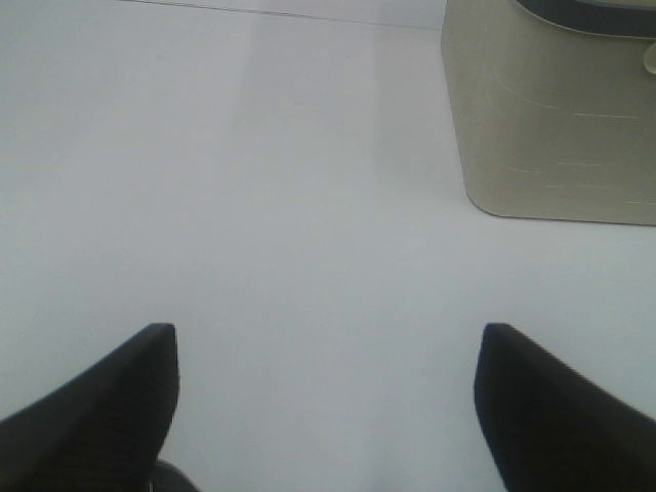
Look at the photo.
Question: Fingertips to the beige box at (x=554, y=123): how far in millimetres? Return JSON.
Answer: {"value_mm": 323}

